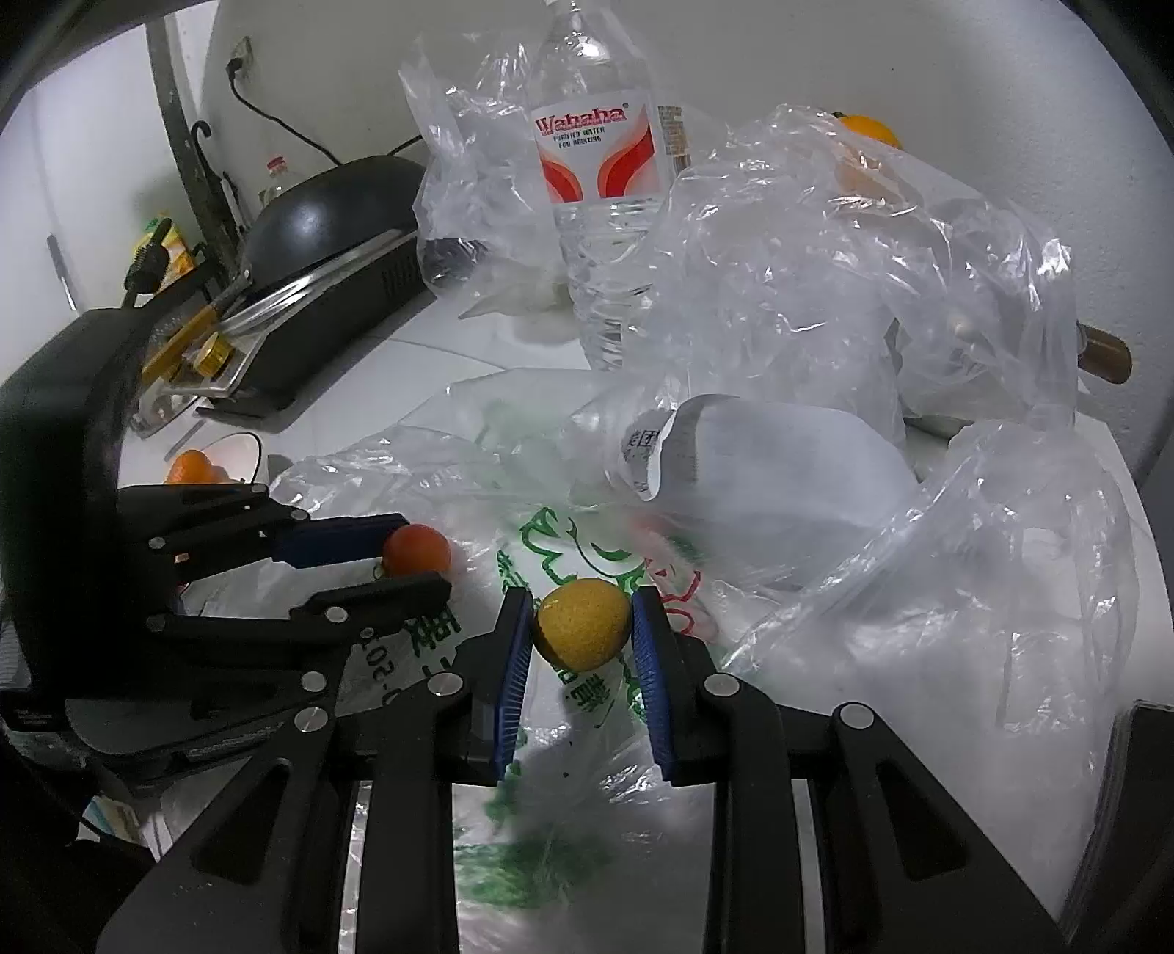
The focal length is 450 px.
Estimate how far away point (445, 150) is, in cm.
19.6
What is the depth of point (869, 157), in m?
0.078
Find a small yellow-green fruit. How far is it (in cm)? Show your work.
Position in the image: (585, 617)
Edges: (577, 672), (588, 578)
Apparent span = sqrt((588 - 577)^2 + (672 - 578)^2) = 95 px
Real span ≈ 2.5 cm
Depth = focal length * real span / apparent span = 450 * 2.5 / 95 = 11.8 cm
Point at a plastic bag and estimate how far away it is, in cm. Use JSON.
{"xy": [789, 249], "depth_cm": 10.4}
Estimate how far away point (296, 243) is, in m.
0.361
